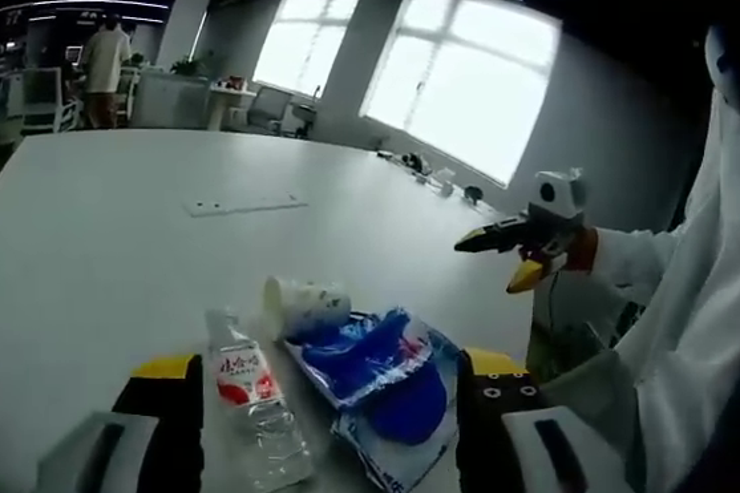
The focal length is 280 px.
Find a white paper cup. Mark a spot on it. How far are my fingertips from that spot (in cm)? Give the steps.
Where the fingertips would meet: at (324, 340), depth ≈ 12.4 cm
White paper cup: at (296, 307), depth ≈ 26.1 cm
Forward = object depth − fingertip depth = 26.1 − 12.4 = 13.7 cm
Right of the fingertips ≈ -2.9 cm
Down from the fingertips ≈ 2.2 cm
Total distance = √(forward² + right² + down²) = √(13.7² + (-2.9)² + 2.2²) = 14.2 cm
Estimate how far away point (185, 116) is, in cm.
134.5
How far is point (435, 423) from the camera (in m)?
0.22
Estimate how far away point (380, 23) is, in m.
2.50
